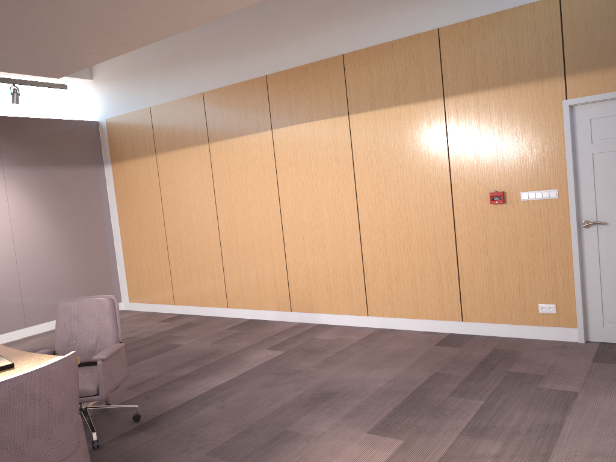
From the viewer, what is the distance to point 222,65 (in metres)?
6.82

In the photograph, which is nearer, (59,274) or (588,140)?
(588,140)

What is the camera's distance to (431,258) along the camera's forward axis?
5.50 metres

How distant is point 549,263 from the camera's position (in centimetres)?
486

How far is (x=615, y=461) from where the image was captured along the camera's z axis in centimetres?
284

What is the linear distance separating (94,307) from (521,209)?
3.80 meters

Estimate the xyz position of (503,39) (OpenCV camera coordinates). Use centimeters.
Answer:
(178, -174, 486)

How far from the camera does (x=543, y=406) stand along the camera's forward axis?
3.59m

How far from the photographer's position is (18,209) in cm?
737

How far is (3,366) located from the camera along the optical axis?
3.09 m

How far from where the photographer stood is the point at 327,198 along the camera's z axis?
614 cm

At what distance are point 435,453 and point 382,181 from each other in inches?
125

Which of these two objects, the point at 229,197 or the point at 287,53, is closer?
the point at 287,53

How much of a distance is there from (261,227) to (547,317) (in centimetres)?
345

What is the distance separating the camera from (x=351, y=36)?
18.8ft

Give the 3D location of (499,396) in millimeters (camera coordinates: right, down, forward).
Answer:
(1373, 1183, 3822)

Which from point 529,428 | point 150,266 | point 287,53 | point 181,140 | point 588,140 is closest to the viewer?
point 529,428

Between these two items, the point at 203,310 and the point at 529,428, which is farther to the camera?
the point at 203,310

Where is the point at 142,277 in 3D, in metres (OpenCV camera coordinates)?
(-2.55, 0.72, 8.25)

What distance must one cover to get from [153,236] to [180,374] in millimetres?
3392

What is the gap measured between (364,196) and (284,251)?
134cm

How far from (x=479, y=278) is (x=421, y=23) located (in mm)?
2577

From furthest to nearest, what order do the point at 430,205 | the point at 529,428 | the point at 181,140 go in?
1. the point at 181,140
2. the point at 430,205
3. the point at 529,428
